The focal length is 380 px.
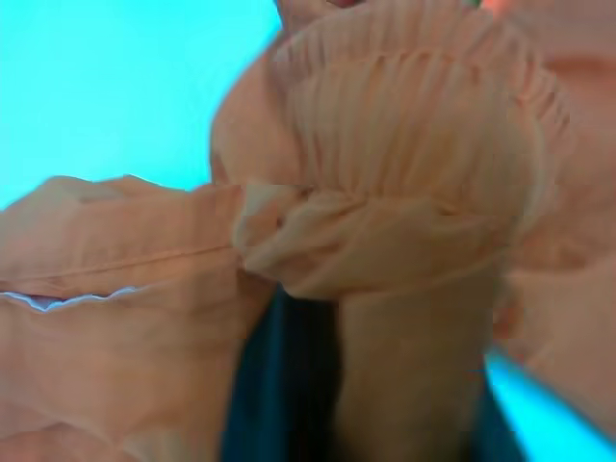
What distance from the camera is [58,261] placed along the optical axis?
106 millimetres

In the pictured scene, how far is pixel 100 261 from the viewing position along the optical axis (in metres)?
0.102

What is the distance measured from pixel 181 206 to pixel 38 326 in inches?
2.05

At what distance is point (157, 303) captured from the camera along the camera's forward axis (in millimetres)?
95

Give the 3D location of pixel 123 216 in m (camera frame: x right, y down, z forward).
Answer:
(-0.050, -0.005, 0.103)

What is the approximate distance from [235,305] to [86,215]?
0.176 feet

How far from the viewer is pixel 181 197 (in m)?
0.100

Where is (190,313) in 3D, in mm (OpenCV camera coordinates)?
(-29, 19, 93)

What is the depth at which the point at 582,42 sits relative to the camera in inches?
4.29

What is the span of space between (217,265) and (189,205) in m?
0.019

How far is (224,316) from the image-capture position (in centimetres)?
9.0

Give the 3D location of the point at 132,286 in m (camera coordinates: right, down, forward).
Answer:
(-0.045, 0.013, 0.098)

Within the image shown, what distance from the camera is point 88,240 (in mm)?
105

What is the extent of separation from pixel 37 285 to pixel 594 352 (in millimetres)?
160

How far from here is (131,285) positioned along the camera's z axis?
0.098m

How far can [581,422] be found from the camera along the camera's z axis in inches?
4.10

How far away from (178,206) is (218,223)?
13 mm

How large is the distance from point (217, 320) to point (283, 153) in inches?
1.66
